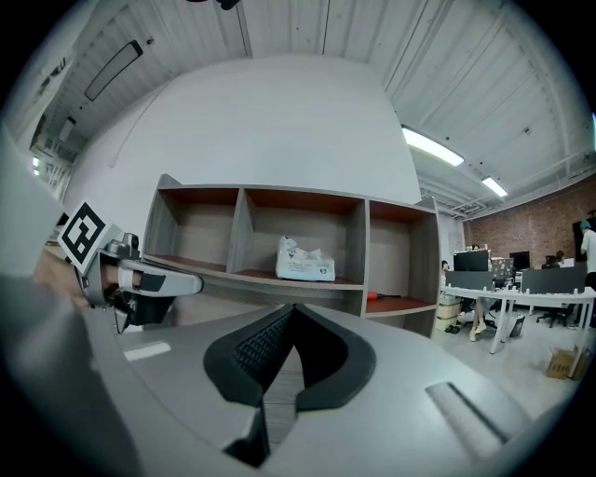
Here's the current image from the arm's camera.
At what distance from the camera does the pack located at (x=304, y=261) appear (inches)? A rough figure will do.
13 in
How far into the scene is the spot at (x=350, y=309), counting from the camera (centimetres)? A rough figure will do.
33 cm
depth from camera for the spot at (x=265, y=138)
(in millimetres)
493 mm
